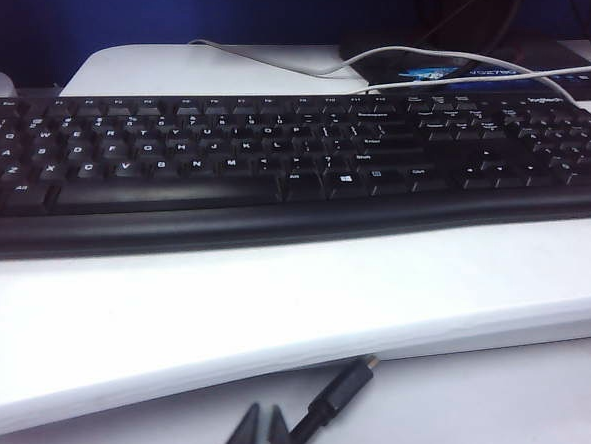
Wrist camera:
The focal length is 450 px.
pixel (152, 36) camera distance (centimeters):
54
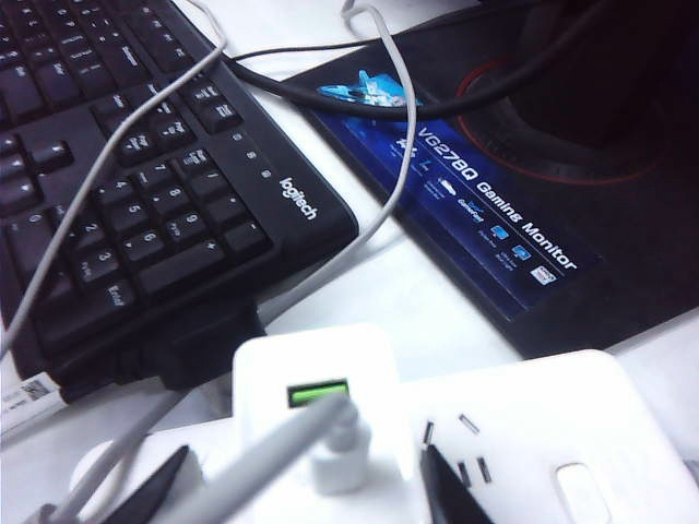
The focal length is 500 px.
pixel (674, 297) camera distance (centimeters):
22
